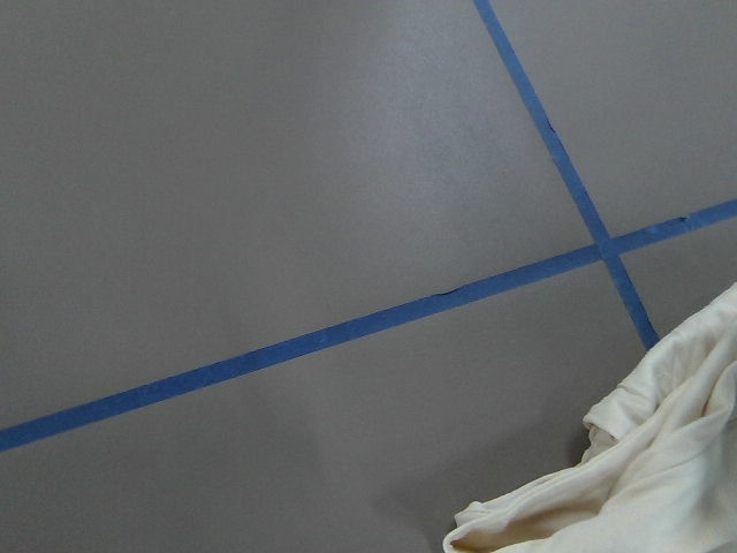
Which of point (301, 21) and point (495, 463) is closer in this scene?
point (495, 463)

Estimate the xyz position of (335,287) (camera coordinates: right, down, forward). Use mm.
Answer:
(-18, 4, 287)

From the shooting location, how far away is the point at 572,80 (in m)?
0.336

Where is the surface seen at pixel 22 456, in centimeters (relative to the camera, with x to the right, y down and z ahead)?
(-16.5, 8.4, 25.3)

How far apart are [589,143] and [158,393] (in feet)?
0.921

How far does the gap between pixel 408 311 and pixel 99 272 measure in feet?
0.538

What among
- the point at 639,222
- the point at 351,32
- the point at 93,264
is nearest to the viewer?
the point at 93,264

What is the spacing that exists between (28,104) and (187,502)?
241 millimetres

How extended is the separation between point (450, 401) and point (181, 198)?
182 millimetres

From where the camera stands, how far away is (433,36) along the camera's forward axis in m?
0.340

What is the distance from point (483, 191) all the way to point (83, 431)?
0.800ft

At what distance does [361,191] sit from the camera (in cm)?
30.5

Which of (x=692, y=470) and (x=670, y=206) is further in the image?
(x=670, y=206)

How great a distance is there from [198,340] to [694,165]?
30.5cm

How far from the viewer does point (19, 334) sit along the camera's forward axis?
27.0 cm

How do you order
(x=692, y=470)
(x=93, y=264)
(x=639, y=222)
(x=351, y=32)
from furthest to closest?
1. (x=351, y=32)
2. (x=639, y=222)
3. (x=93, y=264)
4. (x=692, y=470)

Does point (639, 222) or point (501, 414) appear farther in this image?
point (639, 222)

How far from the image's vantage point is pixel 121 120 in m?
0.309

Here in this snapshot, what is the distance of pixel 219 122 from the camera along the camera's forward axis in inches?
12.29

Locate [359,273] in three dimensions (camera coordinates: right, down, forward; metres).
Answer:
(-0.005, -0.003, 0.290)

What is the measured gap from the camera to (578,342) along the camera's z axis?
0.286 metres

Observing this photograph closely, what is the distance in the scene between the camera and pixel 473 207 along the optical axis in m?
0.306

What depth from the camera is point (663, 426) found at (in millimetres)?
256
